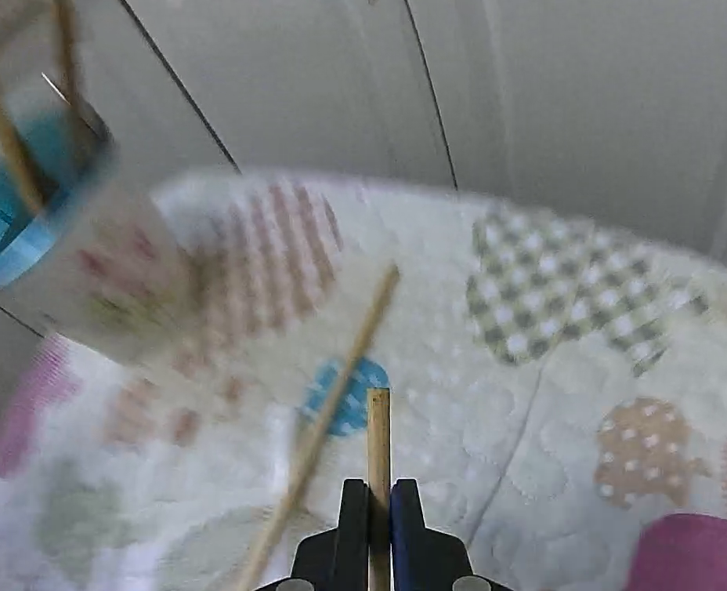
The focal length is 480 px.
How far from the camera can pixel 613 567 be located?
0.15m

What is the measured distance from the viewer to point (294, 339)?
0.26 m

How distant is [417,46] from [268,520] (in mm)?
514

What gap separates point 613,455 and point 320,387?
141 millimetres

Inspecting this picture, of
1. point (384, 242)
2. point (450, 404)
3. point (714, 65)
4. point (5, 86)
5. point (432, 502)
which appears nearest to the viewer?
point (432, 502)

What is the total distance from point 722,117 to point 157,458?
0.57m

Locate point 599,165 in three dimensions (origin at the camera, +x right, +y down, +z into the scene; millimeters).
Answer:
(281, -166, 522)

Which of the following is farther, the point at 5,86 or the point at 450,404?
the point at 5,86

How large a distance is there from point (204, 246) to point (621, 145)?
454 millimetres

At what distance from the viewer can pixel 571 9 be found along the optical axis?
0.38 metres

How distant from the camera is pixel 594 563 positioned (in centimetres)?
15.0

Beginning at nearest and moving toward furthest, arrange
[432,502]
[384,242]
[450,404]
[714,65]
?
[432,502] < [450,404] < [384,242] < [714,65]

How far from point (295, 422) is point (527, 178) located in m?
0.51

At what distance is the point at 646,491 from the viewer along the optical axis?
0.522 feet

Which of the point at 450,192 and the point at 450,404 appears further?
the point at 450,192

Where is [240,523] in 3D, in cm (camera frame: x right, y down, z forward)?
(-5.9, 10.7, 20.5)

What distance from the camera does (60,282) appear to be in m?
0.22

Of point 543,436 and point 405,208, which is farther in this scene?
point 405,208

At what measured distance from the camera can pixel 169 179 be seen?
79.8 centimetres

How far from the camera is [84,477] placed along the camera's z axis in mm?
251

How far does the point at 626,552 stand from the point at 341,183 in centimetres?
26.8

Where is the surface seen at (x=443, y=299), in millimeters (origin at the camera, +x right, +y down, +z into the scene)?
(40, 1, 242)

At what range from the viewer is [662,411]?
175 millimetres
